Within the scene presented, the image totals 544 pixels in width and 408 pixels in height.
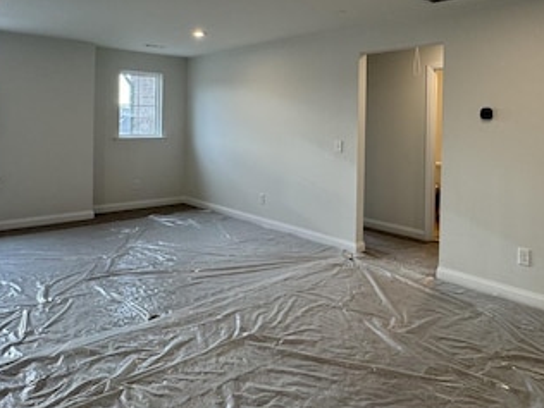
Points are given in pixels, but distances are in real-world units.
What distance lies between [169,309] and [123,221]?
3.05 meters

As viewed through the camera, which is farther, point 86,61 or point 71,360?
point 86,61

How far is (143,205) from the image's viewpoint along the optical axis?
7252mm

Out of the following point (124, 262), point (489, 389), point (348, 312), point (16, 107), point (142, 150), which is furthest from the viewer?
point (142, 150)

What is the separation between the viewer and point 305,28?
15.7 feet

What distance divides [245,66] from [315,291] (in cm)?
350

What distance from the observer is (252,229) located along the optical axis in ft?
19.3

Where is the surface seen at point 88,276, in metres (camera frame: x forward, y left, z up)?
(4.15, 1.59, -0.57)

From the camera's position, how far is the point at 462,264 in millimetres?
4071

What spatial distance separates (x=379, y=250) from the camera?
5163 mm

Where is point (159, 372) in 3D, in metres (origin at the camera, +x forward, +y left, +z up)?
(2.71, 0.62, -0.88)

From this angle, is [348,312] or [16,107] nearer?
[348,312]

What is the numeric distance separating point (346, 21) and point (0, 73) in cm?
424

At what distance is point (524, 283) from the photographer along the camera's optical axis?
369 centimetres

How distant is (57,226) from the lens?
5.98 m

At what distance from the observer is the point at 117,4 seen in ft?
12.7

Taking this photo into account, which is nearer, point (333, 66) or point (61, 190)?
point (333, 66)

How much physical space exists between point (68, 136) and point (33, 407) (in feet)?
14.6

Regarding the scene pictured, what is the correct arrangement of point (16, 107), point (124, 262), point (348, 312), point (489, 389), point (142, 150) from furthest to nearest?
1. point (142, 150)
2. point (16, 107)
3. point (124, 262)
4. point (348, 312)
5. point (489, 389)

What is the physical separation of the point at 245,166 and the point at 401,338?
3.71 metres

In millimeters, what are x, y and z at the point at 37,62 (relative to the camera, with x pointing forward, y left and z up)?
(5640, 3036, 1855)

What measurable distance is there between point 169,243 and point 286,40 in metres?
2.80

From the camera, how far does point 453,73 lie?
3.83 m
